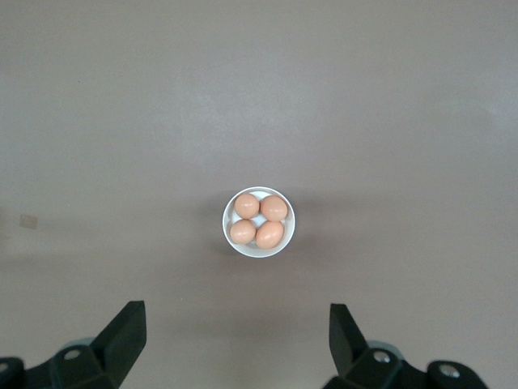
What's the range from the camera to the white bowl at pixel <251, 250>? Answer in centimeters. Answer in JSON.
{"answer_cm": 52.7}
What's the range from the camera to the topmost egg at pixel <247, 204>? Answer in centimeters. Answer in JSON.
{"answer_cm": 50.5}
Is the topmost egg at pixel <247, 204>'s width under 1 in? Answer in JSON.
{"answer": false}
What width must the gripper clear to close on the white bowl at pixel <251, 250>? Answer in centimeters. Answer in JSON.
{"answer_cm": 12.0}
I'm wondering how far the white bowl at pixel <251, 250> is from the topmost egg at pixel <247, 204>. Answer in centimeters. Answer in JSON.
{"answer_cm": 8.1}
